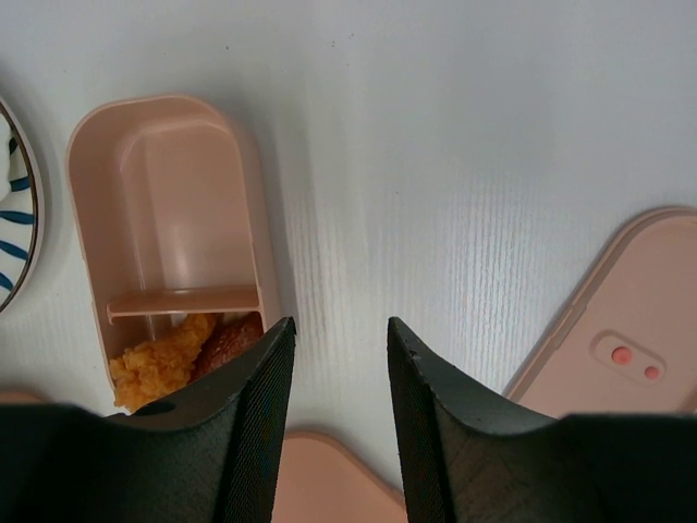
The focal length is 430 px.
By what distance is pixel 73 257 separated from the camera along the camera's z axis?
286 mm

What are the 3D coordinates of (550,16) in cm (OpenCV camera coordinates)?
(11.2, -13.8, 23.4)

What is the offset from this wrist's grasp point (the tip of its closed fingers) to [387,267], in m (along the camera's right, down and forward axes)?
(0.028, -0.019, 0.118)

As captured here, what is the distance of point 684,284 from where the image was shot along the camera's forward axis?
24.8cm

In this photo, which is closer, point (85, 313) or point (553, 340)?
point (553, 340)

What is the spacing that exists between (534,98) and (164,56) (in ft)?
0.726

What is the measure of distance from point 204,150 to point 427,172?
5.40 inches

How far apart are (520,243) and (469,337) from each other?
6.6 centimetres

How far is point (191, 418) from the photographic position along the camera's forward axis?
0.217 feet

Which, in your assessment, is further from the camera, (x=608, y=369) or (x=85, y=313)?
(x=85, y=313)

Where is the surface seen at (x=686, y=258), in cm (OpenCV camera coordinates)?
(19.7, -0.4, 24.5)

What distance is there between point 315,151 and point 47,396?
0.262 meters

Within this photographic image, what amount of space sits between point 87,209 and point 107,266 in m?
0.035

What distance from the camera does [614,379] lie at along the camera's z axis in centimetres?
26.1

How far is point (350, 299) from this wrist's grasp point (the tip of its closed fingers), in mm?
124

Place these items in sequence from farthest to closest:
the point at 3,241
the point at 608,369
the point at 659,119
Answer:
the point at 3,241, the point at 608,369, the point at 659,119

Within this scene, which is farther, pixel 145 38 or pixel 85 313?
pixel 85 313

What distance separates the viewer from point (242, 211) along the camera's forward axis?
0.874ft

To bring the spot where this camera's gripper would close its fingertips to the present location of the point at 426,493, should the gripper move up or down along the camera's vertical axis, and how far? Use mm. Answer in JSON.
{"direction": "down", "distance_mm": 22}

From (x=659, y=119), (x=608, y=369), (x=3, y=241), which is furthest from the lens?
(x=3, y=241)

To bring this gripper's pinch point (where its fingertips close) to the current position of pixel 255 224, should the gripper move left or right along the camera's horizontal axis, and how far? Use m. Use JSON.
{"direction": "left", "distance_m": 0.048}

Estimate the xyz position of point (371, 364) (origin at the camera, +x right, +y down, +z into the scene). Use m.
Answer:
(0.015, 0.065, 0.279)

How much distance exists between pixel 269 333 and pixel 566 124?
216 mm

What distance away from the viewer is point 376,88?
0.819ft

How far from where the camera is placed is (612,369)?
0.261 meters

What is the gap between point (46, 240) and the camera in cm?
28.6

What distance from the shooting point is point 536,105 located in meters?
0.243
